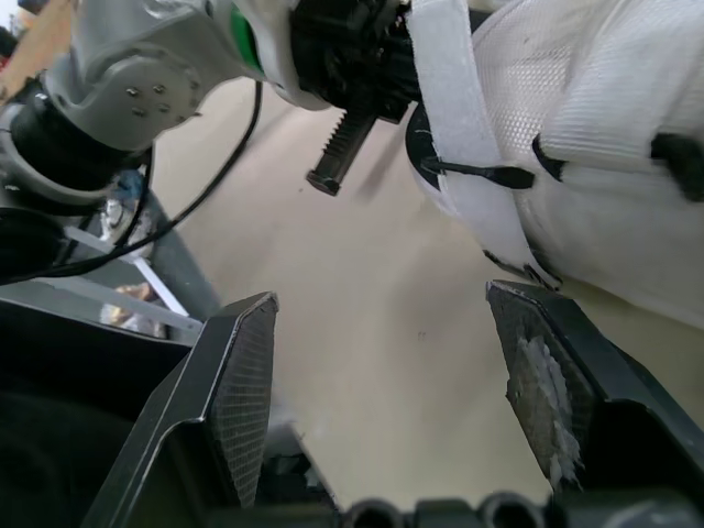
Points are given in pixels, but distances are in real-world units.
### Say how far the spot at pixel x=300, y=144 is from the spot at pixel x=454, y=197. Roughly is fine. Answer in a sentence.
In the real scene, the spot at pixel x=300, y=144 and the spot at pixel x=454, y=197 are separated by 165 millimetres, point to point.

### Please tell me whether the spot at pixel x=454, y=197 or the spot at pixel x=359, y=283 is farther from the camera. Answer in a sentence.
Of the spot at pixel x=454, y=197 and the spot at pixel x=359, y=283, the one sitting further away is the spot at pixel x=359, y=283.

### Does the spot at pixel x=586, y=40 sit beyond the 54 millimetres mark from the camera?
yes

### How far back from the lens is the spot at pixel x=579, y=121? Roughly is fine. Answer in a sentence.
The z-distance from the camera to the spot at pixel x=579, y=121 is 88 millimetres.

### Between the spot at pixel x=300, y=144 and the spot at pixel x=330, y=39, what's closest to the camera? Answer in a sentence.
For the spot at pixel x=300, y=144 versus the spot at pixel x=330, y=39, closer to the camera is the spot at pixel x=330, y=39.

### Give the depth of the spot at pixel x=515, y=175 relative to the camera. Roughly is fine. Answer in a sentence.
The spot at pixel x=515, y=175 is at a depth of 107 millimetres.

